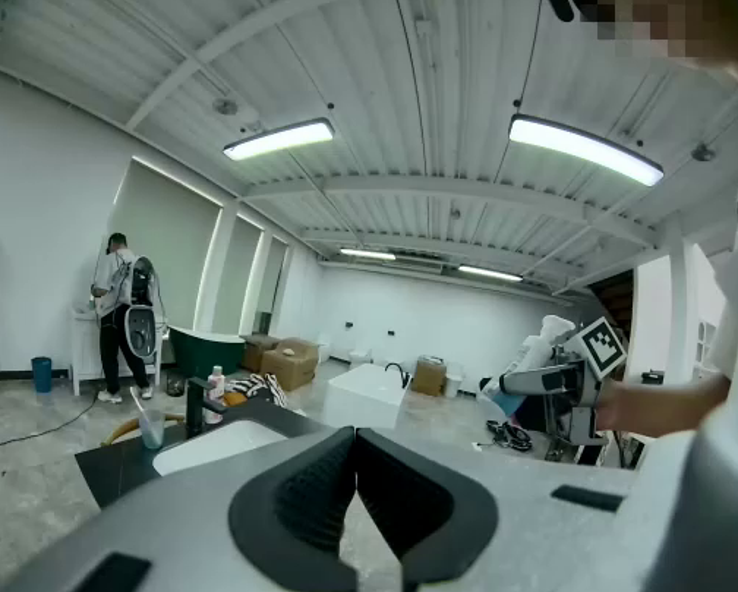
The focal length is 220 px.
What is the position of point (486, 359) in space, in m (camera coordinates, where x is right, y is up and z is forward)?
(2.684, -1.380, 4.589)

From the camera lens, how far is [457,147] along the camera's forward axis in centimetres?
174.7

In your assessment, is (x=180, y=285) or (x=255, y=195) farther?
(x=255, y=195)

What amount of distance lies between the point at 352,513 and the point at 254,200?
399.6 centimetres

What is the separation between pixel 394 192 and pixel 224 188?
7.677ft

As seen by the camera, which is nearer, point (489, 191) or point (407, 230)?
point (489, 191)

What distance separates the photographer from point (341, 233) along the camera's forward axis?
13.970ft

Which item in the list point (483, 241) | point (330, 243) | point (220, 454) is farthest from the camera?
point (330, 243)

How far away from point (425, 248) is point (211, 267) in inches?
136.27

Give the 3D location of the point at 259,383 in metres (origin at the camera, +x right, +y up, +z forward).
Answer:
(-0.974, -0.769, 1.735)

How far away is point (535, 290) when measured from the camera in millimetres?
4399

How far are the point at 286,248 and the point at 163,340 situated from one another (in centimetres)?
307.4

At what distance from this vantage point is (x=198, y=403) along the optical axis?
1.733ft

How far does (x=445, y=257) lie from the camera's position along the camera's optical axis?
4506 mm

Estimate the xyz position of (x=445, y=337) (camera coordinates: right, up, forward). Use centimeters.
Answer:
(176.6, -92.8, 488.6)

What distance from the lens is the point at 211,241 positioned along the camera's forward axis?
2895 mm

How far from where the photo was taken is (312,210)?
11.802 ft

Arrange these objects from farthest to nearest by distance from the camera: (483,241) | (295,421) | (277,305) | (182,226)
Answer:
(277,305) → (483,241) → (182,226) → (295,421)

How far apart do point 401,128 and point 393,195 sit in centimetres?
111.8

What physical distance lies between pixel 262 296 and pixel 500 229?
429.1 centimetres

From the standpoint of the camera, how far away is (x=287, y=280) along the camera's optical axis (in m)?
4.537

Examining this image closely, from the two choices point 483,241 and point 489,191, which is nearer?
point 489,191

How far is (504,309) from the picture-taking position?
4659mm
